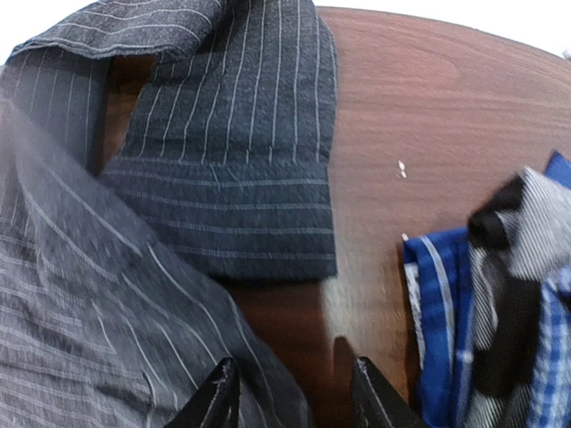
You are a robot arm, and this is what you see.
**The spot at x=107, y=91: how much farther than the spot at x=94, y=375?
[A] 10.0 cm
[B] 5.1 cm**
B

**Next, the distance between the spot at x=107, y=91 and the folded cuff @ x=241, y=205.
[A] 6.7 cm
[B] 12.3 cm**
B

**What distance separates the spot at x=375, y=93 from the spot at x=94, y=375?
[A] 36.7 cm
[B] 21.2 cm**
B

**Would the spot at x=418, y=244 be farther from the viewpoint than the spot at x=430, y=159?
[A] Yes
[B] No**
B

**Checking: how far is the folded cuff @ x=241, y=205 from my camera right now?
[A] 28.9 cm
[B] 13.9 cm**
B

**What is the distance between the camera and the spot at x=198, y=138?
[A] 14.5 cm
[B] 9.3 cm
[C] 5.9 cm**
A

